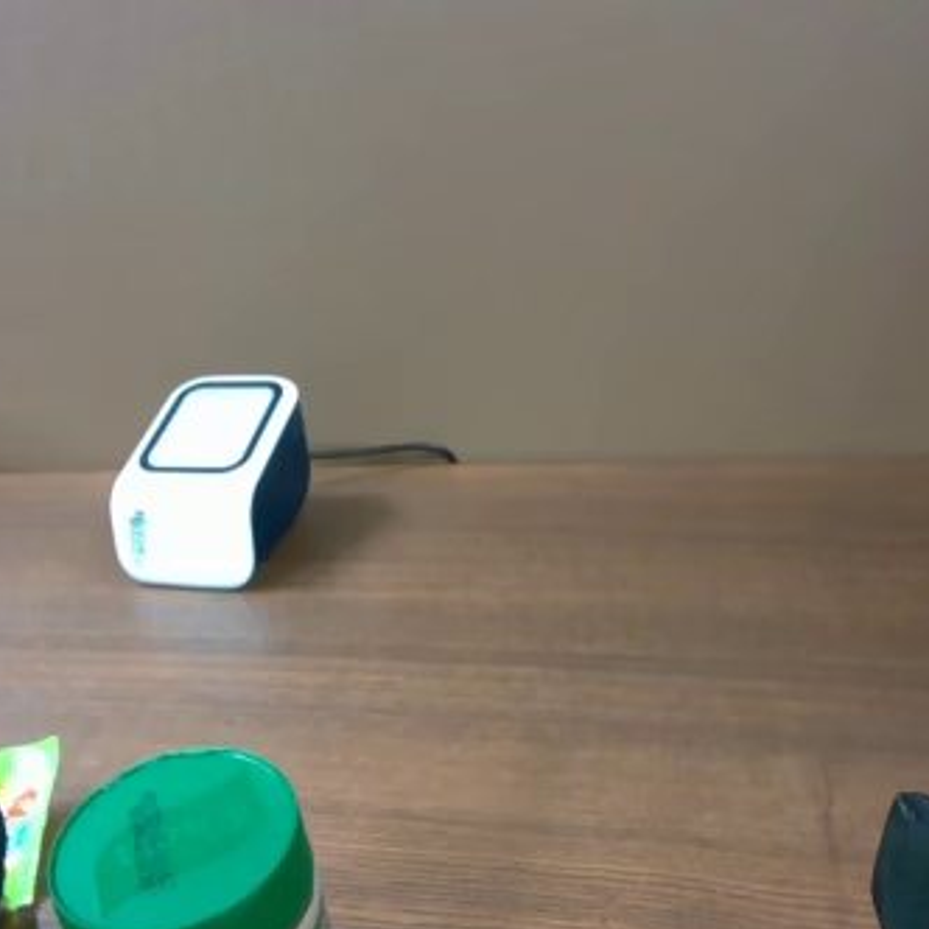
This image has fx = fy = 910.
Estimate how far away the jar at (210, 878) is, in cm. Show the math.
Physical size ≈ 6.6 cm
Opposite edges: (51, 878), (317, 878)
Size in the image = 317 - 51 = 266 px
Distance from the camera = focal length · physical size / size in the image = 910 · 6.6 / 266 = 22.6 cm
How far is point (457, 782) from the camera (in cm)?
36.4
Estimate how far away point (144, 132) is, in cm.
58.4
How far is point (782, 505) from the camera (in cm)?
55.0
